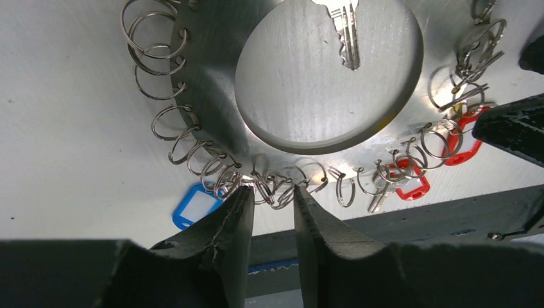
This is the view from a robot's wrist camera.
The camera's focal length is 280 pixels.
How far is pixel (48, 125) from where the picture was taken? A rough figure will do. 13 cm
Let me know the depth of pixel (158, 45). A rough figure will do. 11 cm
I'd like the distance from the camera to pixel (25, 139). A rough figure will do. 13 cm
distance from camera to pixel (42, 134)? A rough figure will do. 13 cm
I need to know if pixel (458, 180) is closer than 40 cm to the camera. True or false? true
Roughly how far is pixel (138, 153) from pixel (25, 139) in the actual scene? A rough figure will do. 5 cm
